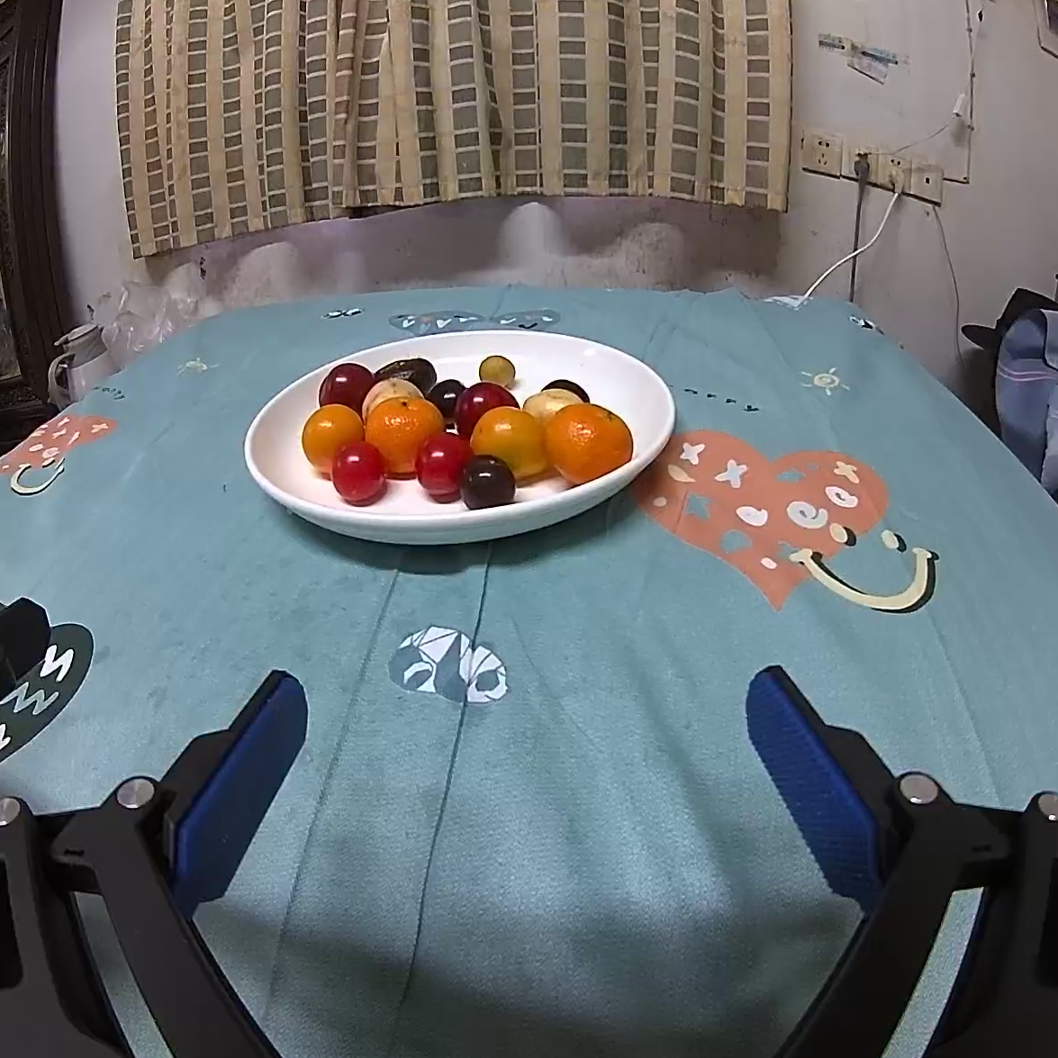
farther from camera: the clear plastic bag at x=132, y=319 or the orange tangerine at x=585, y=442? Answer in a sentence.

As for the clear plastic bag at x=132, y=319 and the orange tangerine at x=585, y=442, the farther away is the clear plastic bag.

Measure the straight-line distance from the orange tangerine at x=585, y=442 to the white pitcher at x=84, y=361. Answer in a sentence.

The real-world distance between the orange tangerine at x=585, y=442 and the white pitcher at x=84, y=361 is approximately 105.2 centimeters.

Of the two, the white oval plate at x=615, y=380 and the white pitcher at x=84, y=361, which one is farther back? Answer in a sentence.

Between the white oval plate at x=615, y=380 and the white pitcher at x=84, y=361, the object deeper in the scene is the white pitcher.

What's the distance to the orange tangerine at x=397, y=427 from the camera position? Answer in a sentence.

Judging by eye, the orange tangerine at x=397, y=427 is 28.6 centimeters from the camera.

